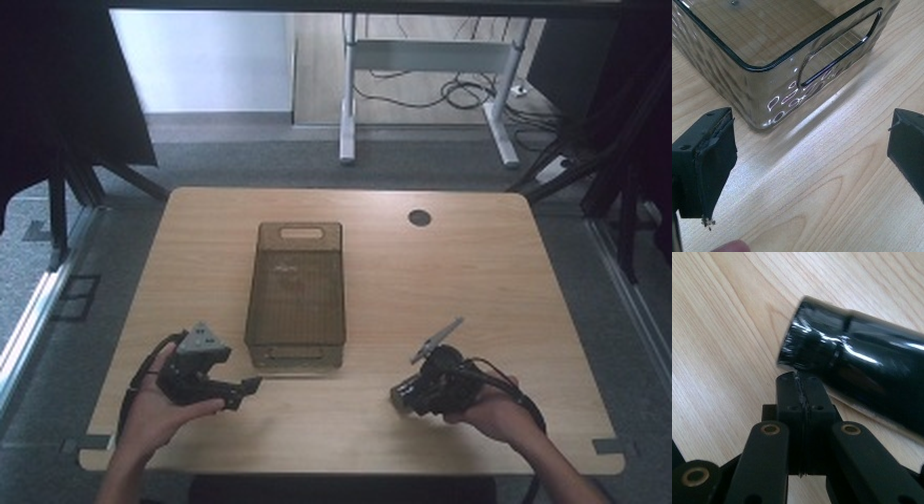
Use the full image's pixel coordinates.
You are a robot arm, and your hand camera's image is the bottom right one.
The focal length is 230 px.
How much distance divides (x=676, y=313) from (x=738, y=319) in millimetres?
44

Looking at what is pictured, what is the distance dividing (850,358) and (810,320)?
0.028m

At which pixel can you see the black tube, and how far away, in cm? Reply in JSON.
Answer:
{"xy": [893, 389], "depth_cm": 11.0}

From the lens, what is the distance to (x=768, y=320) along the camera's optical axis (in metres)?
0.141

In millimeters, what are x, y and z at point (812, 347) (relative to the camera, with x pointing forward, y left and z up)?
(109, -6, 14)

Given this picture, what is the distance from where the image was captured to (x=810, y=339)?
10.5cm

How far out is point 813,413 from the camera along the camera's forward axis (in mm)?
78

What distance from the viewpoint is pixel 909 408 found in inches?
4.34

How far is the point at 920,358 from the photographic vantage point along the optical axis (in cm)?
10.7

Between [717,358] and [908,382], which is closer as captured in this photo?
[908,382]

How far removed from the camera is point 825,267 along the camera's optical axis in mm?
139

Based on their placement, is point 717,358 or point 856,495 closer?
point 856,495

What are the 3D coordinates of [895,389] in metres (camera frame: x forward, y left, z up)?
(0.109, -0.043, -0.005)

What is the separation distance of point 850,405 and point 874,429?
0.087ft

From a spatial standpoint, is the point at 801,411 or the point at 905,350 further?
the point at 905,350

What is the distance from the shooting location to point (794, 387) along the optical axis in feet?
0.305

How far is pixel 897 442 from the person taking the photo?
0.428ft

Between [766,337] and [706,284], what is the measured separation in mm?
54
